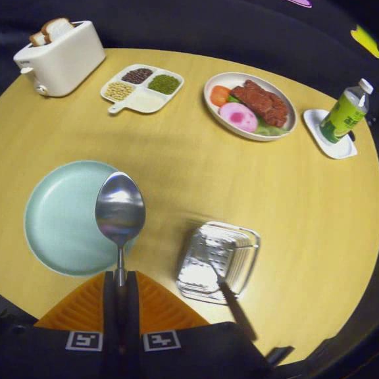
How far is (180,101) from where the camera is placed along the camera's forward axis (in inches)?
16.61

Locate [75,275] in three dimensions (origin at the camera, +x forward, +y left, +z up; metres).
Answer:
(0.261, 0.158, -0.148)

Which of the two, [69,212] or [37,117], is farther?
[37,117]

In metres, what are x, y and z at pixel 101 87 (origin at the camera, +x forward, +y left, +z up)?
(0.434, 0.192, 0.285)

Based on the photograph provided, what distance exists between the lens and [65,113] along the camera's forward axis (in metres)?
0.398

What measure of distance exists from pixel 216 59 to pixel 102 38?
371mm

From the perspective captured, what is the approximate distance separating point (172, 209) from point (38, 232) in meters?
0.228

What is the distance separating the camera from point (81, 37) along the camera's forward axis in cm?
34.1

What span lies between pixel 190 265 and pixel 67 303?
0.223m

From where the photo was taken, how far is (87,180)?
0.329 metres

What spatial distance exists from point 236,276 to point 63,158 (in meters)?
0.385

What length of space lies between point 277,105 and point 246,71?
18.6cm

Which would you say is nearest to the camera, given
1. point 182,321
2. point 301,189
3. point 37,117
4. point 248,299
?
point 182,321

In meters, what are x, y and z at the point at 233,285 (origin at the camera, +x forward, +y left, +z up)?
(0.289, -0.076, -0.160)

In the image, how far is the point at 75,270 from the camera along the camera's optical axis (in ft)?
0.889

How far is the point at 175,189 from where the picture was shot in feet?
1.127

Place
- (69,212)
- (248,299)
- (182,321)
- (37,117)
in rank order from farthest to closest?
1. (37,117)
2. (69,212)
3. (248,299)
4. (182,321)

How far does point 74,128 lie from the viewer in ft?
1.253

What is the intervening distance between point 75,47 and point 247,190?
0.505 m

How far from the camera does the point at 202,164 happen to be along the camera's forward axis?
36.4 centimetres

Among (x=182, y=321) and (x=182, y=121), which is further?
(x=182, y=121)

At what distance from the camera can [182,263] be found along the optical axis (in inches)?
11.79

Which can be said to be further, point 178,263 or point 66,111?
point 66,111
